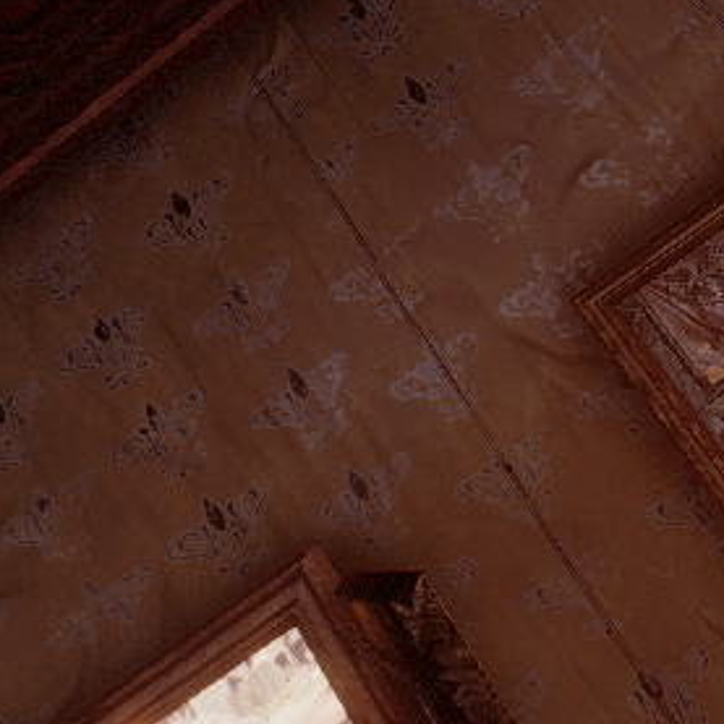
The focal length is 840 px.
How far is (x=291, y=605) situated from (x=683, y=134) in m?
1.67

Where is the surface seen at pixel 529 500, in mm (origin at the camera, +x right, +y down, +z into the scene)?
(467, 362, 2381)

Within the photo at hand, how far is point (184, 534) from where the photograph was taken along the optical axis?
271 centimetres

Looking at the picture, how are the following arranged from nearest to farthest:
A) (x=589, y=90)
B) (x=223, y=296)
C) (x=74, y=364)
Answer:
(x=589, y=90), (x=223, y=296), (x=74, y=364)

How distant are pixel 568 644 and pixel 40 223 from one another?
6.65 feet

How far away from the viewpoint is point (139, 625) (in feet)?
9.09

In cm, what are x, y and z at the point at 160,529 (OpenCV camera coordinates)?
(-58, 46, 273)

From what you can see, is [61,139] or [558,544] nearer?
[558,544]

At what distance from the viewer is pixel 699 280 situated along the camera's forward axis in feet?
6.96

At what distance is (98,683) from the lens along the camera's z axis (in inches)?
111

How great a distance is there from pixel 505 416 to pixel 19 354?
5.12 feet

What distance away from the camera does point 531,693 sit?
95.3 inches

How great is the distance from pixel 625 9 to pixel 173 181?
1478mm

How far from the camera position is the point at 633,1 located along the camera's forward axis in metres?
2.16

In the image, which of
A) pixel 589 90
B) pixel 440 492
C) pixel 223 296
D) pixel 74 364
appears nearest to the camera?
pixel 589 90

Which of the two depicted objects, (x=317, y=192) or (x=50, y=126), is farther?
(x=50, y=126)

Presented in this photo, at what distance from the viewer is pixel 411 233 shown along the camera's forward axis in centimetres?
242

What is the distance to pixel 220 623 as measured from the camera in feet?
8.42

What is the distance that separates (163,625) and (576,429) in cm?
134

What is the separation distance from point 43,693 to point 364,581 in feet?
4.27

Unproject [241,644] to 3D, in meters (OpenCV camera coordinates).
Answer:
(-0.31, 0.73, 2.55)

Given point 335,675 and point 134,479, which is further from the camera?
point 134,479

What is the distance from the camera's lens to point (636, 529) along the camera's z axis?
2.30 metres
